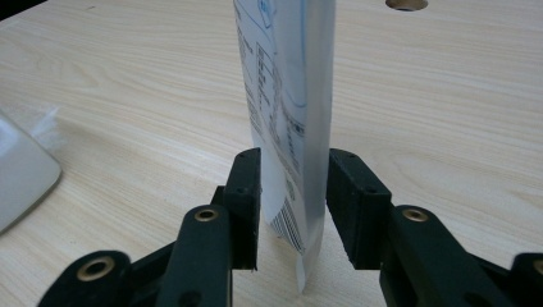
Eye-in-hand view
range to the point at (288, 259) - 154 millimetres.
the point at (457, 35) distance from lens - 289 millimetres.
farther one between the point at (477, 238) and the point at (272, 204) - The point at (477, 238).
the point at (352, 282) camera distance - 143 millimetres.
depth to the point at (459, 97) - 226 millimetres.
viewer distance to the point at (442, 41) - 283 millimetres.
dist the point at (272, 204) to the point at (442, 41) - 271 millimetres.
